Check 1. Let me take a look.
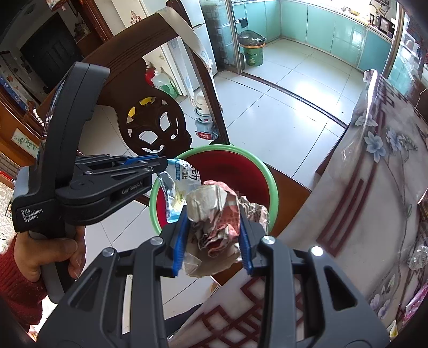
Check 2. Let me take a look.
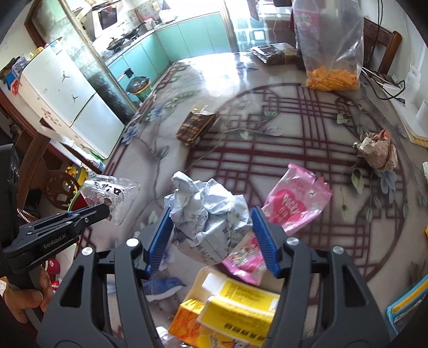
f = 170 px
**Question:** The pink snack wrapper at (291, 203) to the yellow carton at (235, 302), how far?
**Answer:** approximately 141 millimetres

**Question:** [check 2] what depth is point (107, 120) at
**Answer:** approximately 1514 millimetres

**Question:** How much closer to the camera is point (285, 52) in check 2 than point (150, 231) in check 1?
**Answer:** 630 millimetres

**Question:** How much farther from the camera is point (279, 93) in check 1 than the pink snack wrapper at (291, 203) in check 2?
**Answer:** 1085 millimetres

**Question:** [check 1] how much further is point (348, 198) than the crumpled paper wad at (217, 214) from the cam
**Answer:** approximately 73 millimetres

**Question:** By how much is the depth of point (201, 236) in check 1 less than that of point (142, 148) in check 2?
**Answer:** 245 millimetres

